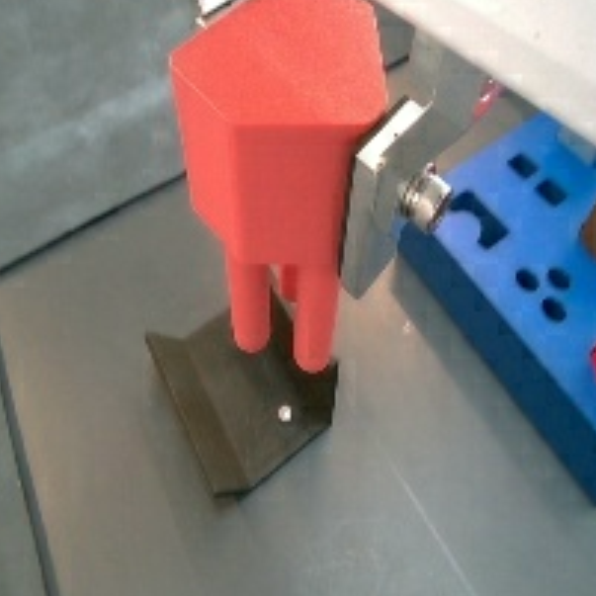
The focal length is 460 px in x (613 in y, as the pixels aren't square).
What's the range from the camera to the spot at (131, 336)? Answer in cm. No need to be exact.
Approximately 42 centimeters.

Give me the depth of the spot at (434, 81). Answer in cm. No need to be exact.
Approximately 9 centimeters.

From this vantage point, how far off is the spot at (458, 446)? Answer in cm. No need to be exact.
Approximately 37 centimeters.

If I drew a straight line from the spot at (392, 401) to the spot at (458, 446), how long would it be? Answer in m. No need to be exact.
Approximately 0.06 meters.

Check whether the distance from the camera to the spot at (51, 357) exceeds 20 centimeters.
Yes.

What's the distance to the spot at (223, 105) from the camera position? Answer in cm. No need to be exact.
Approximately 11 centimeters.

